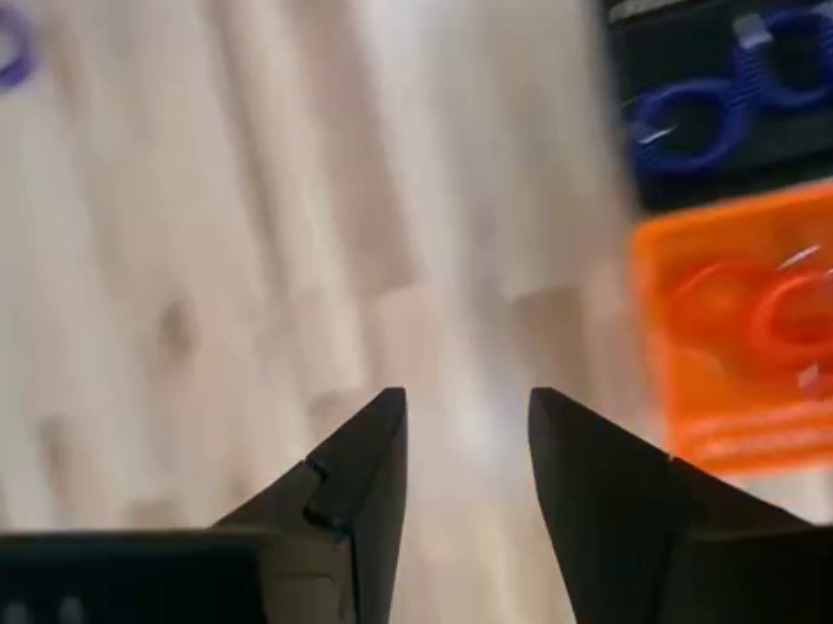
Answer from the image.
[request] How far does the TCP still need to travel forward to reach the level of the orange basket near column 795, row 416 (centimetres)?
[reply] 14.1 cm.
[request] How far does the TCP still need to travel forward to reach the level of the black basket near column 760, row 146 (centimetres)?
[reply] 18.9 cm.
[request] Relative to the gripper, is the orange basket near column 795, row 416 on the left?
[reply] No.
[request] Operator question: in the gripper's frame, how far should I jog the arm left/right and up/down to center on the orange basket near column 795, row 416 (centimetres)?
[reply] 16.9 cm right; 8.5 cm down.
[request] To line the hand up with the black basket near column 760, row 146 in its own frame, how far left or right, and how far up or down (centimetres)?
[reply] 15.4 cm right; 3.7 cm up.
